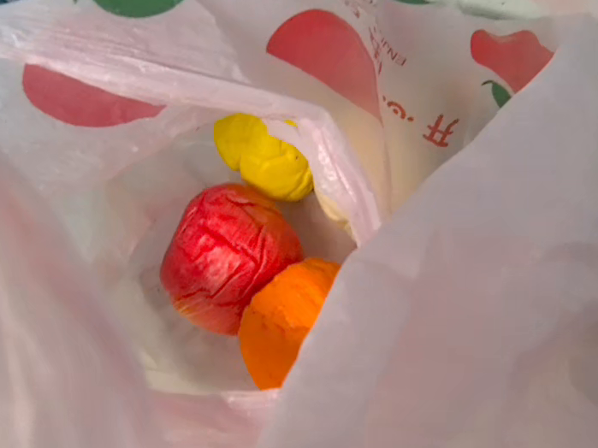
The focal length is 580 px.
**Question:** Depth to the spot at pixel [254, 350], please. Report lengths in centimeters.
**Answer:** 27.0

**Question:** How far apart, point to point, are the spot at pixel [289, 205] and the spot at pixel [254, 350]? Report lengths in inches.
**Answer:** 3.0

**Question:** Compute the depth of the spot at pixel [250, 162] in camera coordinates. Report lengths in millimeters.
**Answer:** 300

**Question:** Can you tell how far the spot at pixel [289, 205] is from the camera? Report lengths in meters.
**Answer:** 0.309

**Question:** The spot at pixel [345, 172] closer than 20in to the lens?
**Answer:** yes

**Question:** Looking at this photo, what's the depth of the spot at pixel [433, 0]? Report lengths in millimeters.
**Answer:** 386

